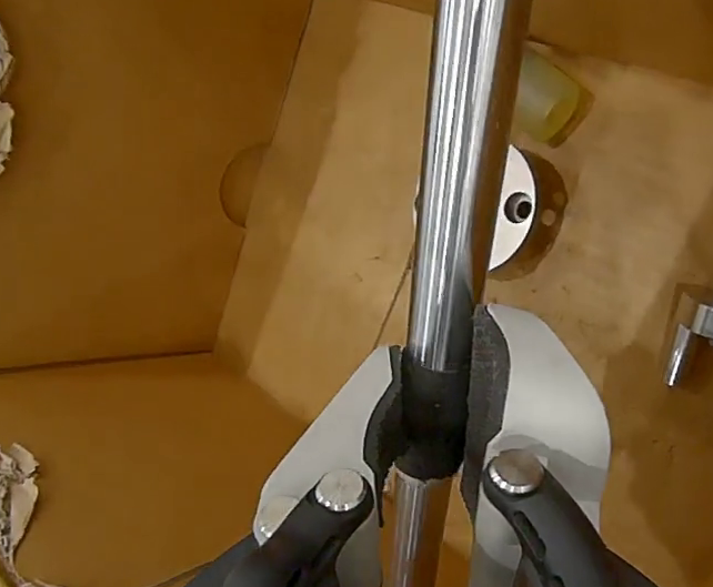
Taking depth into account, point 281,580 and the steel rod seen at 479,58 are 3.4 inches apart.
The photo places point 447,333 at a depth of 4.4 inches.
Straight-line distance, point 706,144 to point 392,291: 6.1 inches.
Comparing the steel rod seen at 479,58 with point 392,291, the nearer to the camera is the steel rod seen at 479,58.
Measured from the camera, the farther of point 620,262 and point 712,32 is point 620,262.
